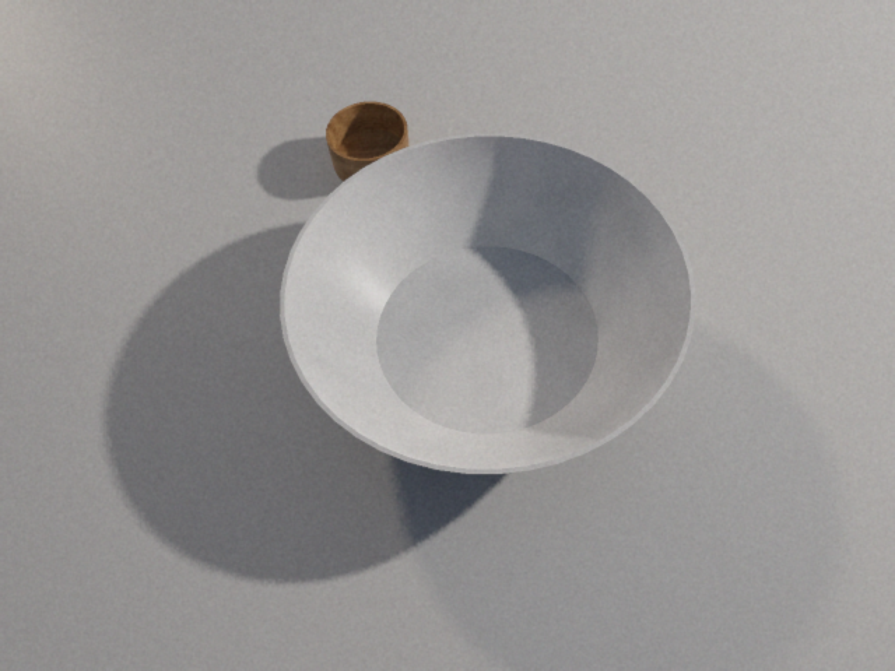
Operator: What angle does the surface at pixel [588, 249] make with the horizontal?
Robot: ~44 deg.
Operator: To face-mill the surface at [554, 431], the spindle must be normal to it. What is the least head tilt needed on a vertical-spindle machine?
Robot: ~44 deg.
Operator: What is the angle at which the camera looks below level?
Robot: ~58 deg.
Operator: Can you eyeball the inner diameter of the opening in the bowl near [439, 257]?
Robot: ~0.129 m.
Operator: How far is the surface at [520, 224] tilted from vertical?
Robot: ~46 deg.
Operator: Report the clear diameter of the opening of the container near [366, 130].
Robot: ~0.030 m.
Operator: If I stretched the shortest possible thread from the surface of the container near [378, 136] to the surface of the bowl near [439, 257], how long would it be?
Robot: ~0.023 m.
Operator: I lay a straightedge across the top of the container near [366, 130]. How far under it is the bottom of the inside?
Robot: ~0.014 m.
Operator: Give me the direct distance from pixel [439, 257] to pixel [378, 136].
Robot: ~0.069 m.
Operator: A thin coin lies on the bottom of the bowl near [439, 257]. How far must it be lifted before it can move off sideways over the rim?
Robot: ~0.031 m.
